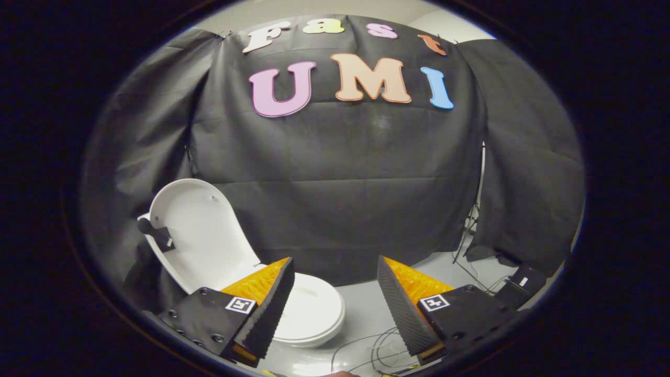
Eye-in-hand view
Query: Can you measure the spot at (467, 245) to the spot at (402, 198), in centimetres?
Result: 80.2 centimetres
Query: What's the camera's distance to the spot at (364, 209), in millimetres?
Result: 726 millimetres
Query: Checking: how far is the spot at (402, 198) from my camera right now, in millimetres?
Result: 720 millimetres
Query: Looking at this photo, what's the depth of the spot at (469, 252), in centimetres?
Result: 86.5 centimetres
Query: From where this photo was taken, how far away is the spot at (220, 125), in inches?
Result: 23.1 inches
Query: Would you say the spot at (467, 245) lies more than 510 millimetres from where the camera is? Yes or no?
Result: yes
